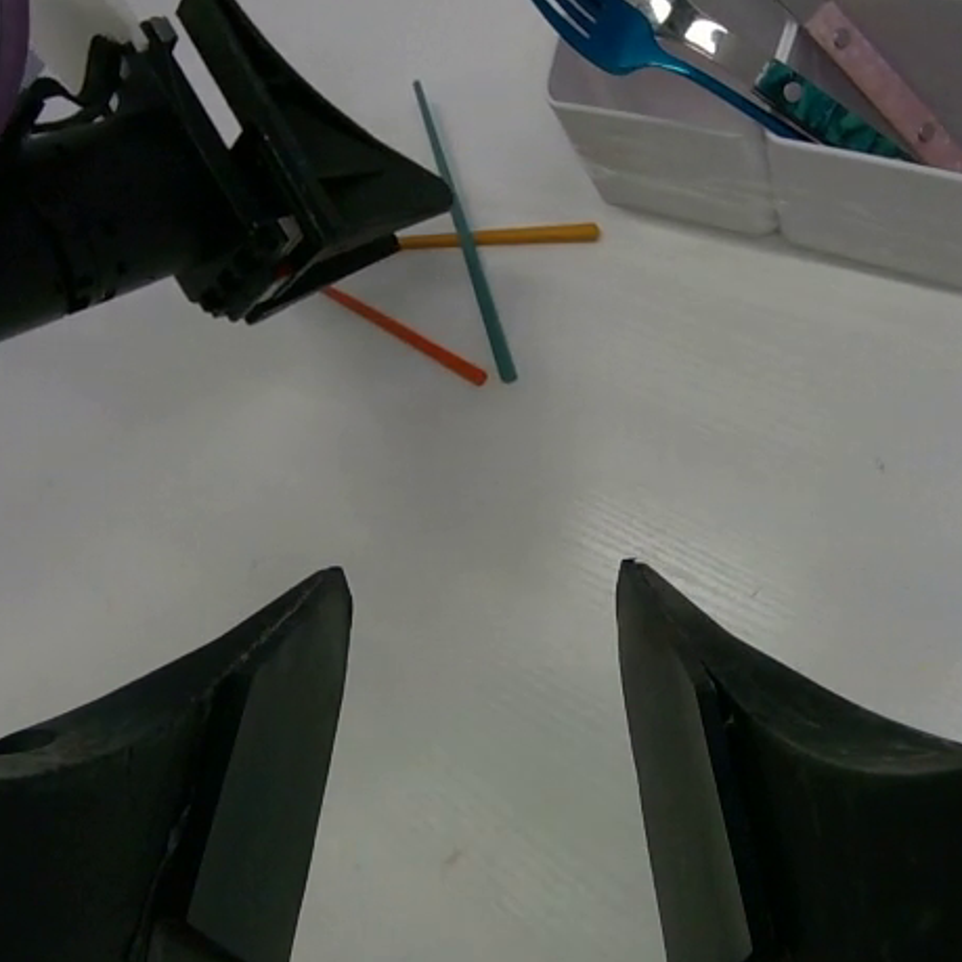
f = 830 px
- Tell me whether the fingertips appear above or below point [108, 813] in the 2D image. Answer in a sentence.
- In the 2D image, the fingertips are above point [108, 813].
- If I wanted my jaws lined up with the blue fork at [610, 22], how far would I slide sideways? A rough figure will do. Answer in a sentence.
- Measured left/right from the fingertips, the blue fork at [610, 22] sits 4 cm to the right.
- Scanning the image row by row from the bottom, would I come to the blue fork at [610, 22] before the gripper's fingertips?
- No.
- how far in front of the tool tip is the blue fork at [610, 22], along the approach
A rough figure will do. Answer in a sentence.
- Projected onto the approach axis, the distance from the fingertips to the blue fork at [610, 22] comes to 20 cm.
